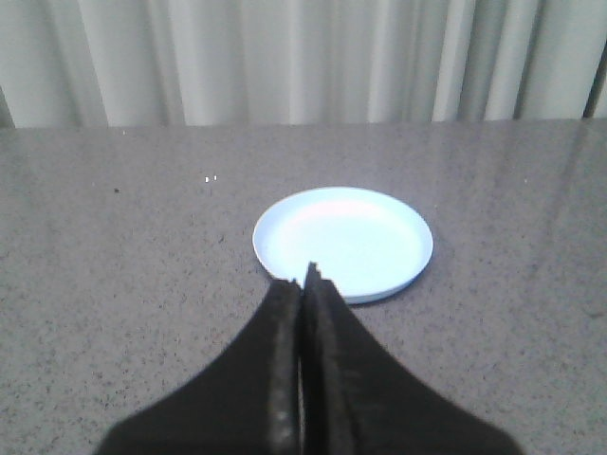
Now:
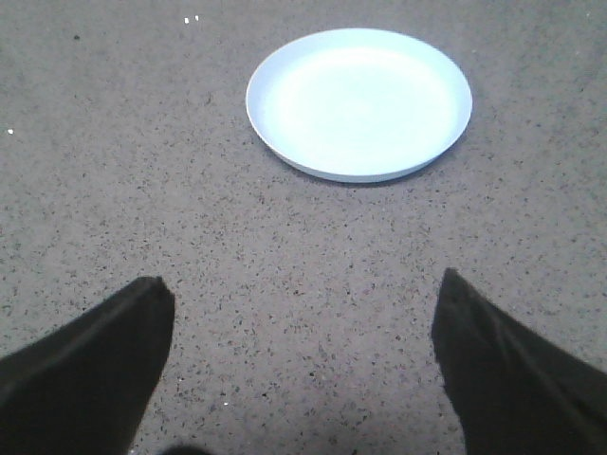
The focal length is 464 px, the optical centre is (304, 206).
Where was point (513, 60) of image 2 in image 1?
[467, 213]
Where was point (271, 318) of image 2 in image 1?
hidden
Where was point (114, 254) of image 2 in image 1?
[135, 360]
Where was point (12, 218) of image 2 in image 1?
[51, 330]
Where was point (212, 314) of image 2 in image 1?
hidden
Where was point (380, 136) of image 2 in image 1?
[361, 268]
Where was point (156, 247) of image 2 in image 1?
[171, 354]
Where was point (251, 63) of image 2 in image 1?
[258, 211]
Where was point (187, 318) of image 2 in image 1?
hidden
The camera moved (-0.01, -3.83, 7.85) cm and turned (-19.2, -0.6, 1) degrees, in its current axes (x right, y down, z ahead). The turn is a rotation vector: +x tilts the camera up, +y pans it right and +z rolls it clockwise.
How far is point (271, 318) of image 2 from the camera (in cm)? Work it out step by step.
Match in image 1: hidden, so can't triangulate
Estimated depth ≈ 29.0 cm
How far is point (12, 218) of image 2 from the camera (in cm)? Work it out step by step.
Match in image 1: (51, 330)
Lens distortion: small
Without the rotation = (51, 330) rotated by (19.2, 0.6, -1) degrees = (66, 176)
Parallax in x = 66 - 12 = 54 px
Pixels from centre = 66 - 304 = -238 px
Depth = (focal length × move right - pixels from centre × move ahead) / parallax = (464 × (-0.01) - (-238) × 7.85) / 54 = (-4.64 - (-1868.3)) / 54 = 1863.66 / 54 = 34.5 cm
